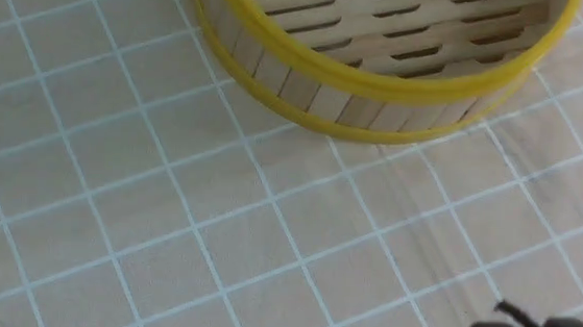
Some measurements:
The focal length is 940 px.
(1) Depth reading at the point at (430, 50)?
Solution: 57.1 cm
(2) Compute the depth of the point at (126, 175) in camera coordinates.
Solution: 52.0 cm
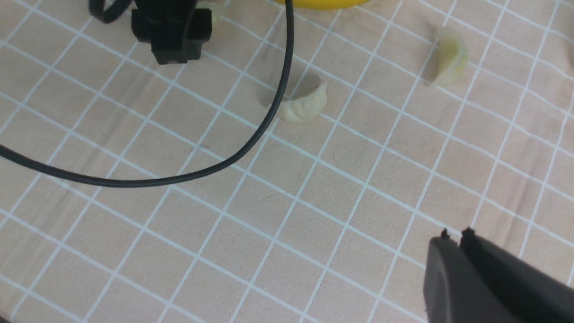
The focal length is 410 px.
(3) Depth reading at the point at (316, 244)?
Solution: 33.8 cm
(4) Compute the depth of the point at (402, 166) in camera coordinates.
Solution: 36.2 cm
